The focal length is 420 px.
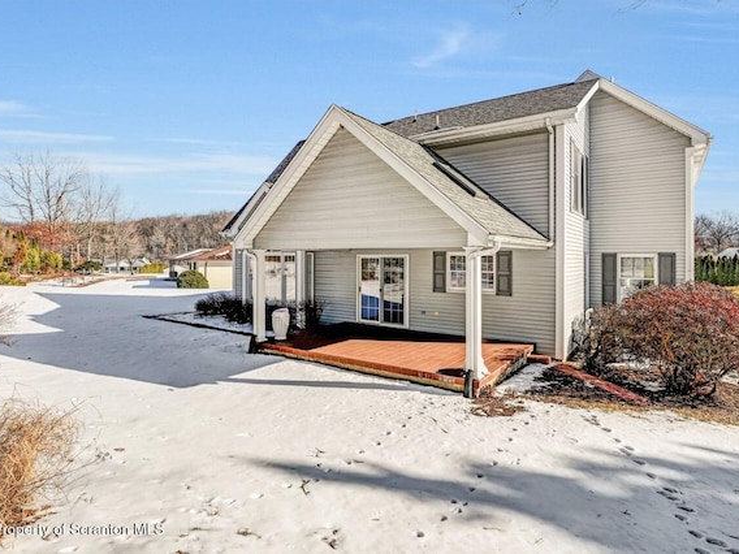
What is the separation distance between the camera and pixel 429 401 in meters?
6.81

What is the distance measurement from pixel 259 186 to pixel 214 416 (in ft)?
39.3

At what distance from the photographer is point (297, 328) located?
12888mm

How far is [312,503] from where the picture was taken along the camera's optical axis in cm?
386

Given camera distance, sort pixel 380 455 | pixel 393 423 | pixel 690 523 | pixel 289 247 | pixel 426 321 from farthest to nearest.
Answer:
pixel 426 321 > pixel 289 247 > pixel 393 423 > pixel 380 455 > pixel 690 523

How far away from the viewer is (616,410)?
6557mm

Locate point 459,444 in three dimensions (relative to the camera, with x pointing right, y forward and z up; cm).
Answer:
(111, 521, -206)

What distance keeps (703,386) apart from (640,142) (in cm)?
675

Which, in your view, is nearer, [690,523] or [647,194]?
[690,523]

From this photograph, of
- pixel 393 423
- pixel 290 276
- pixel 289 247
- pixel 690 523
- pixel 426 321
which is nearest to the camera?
pixel 690 523

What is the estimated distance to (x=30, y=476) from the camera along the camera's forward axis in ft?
11.9

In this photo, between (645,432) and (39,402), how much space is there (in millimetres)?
8869

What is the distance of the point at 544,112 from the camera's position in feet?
31.4

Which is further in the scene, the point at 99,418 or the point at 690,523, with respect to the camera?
the point at 99,418

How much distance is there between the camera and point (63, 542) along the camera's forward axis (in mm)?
3200

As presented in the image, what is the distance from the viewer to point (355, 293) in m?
12.4

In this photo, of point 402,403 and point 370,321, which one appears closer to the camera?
point 402,403

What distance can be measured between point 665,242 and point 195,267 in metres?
30.4

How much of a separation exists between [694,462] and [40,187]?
4945 cm

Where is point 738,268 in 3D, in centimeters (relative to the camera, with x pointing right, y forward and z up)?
(2377, 2780, 54)

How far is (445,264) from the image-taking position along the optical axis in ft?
35.9

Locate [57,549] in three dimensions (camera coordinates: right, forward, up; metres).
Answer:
(-2.38, 3.13, -2.08)

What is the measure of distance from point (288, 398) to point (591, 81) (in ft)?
38.6
